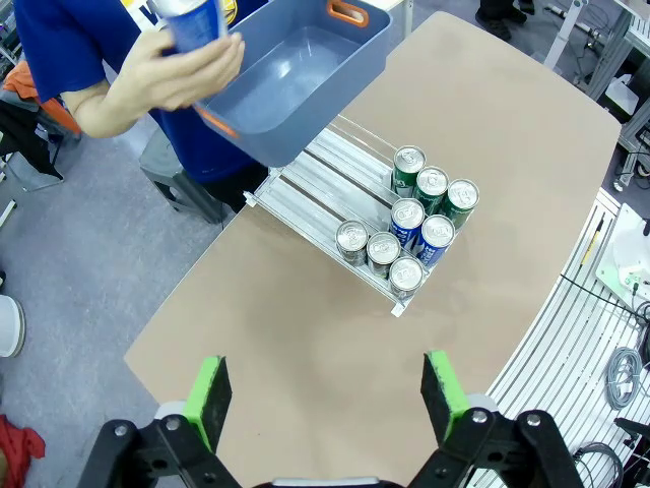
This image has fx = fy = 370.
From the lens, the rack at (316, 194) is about 72.1 centimeters away.
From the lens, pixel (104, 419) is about 148.5 centimeters away.
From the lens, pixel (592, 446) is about 60.6 centimeters away.
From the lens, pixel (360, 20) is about 48.6 centimeters away.
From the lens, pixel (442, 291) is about 64.6 centimeters away.
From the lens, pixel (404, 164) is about 57.1 centimeters away.
